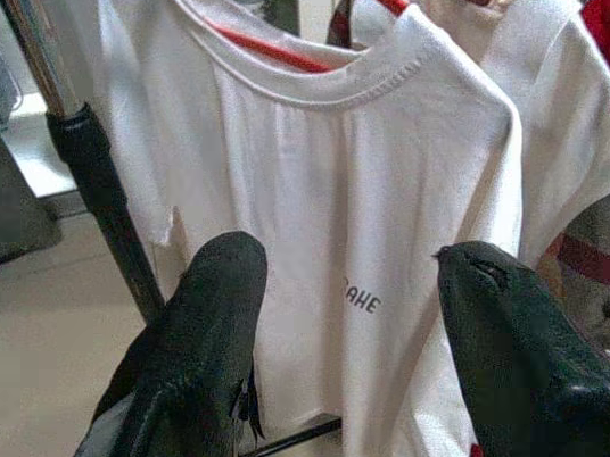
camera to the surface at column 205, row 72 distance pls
Approximately 308 mm.
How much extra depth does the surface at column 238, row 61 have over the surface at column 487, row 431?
by 217 mm
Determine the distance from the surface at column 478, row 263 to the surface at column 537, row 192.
It comes to 236 mm.
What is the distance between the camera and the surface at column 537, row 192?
Its depth is about 288 mm.
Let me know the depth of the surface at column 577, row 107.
249 mm or so.
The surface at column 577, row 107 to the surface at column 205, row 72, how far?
Estimated: 227 mm.
